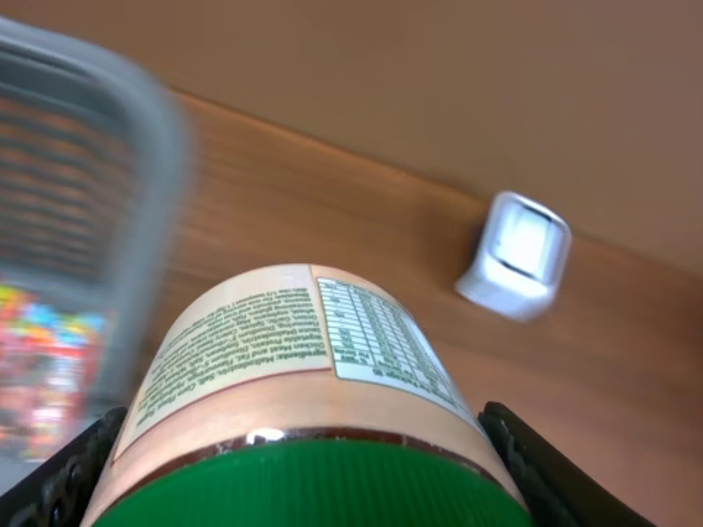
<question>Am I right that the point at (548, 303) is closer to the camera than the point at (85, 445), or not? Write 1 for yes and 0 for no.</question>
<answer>0</answer>
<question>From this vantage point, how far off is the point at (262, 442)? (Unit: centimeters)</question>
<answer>6.1 cm</answer>
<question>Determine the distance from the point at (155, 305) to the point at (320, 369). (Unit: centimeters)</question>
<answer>44.4 cm</answer>
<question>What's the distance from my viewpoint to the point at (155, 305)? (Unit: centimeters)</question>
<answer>47.2 cm</answer>
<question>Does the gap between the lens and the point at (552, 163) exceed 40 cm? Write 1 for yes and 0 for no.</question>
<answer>1</answer>
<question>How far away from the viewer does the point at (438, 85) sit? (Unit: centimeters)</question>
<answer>54.4 cm</answer>
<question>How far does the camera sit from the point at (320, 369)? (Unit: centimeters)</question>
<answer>7.4 cm</answer>
